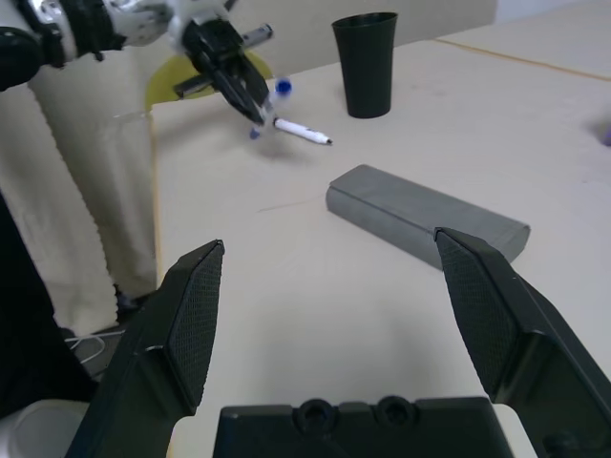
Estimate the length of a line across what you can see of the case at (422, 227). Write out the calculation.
Real span ~ 5.7 cm
Edges: (412, 255), (436, 190)
Span in pixels = sqrt((436 - 412)**2 + (255 - 190)**2) = 69 px
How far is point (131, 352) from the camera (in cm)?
7.9
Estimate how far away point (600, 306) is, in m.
0.23
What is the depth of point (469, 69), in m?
0.61
